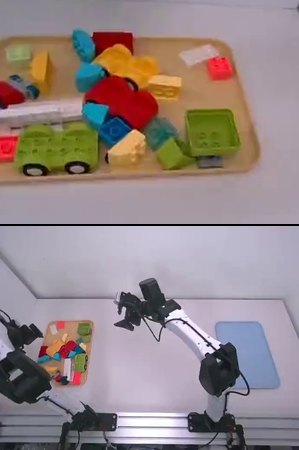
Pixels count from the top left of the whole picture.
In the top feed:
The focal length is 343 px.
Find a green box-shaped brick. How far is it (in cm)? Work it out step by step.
Location: (213, 133)
Edges: (185, 133), (237, 132)
Span in pixels = sqrt((237 - 185)**2 + (133 - 132)**2) = 52 px
True span ~ 6.7 cm
Distance = focal length * true span / span in pixels = 343 * 6.7 / 52 = 44.2 cm
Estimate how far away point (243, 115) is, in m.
0.514
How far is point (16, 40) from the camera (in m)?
0.544
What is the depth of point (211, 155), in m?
0.443
